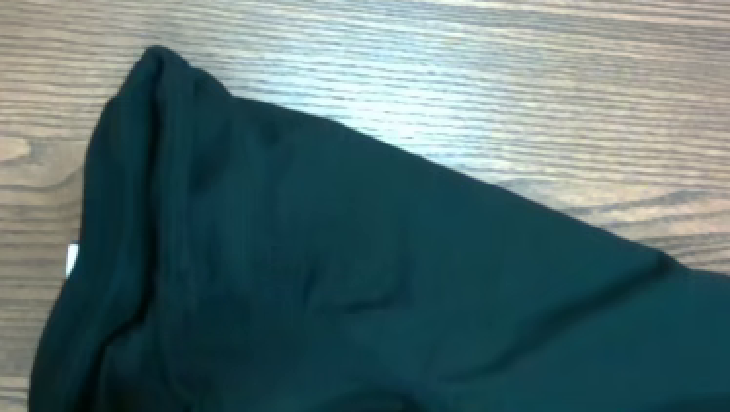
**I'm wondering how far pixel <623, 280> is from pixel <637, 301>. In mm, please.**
It's about 13 millimetres.

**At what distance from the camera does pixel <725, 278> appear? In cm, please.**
It's roughly 37.7 centimetres from the lens.

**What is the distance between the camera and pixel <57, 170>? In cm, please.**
Pixel <57, 170> sits about 30.6 centimetres away.

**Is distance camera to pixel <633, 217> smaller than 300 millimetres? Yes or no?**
No

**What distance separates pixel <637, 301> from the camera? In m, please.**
0.358 metres from the camera.

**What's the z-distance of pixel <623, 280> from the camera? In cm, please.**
36.0 centimetres, roughly.

